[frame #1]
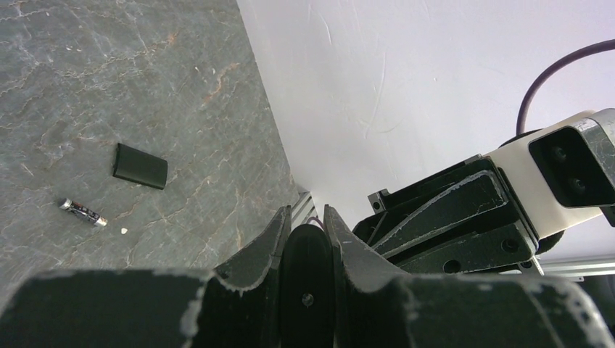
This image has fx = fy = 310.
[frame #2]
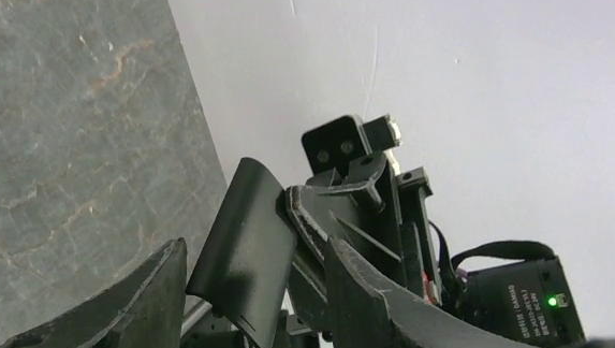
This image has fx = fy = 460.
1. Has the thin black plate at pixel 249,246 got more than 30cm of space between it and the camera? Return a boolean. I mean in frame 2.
false
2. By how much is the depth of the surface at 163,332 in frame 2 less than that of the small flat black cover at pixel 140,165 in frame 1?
25.6cm
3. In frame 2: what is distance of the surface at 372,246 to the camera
21.7cm
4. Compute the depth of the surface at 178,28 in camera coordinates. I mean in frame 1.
48.0cm
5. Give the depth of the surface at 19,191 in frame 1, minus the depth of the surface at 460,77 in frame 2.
-42.2cm
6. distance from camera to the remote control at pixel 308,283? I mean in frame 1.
8.9cm
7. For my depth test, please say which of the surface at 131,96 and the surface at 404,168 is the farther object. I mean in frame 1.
the surface at 404,168
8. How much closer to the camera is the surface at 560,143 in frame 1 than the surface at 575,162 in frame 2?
50.7cm
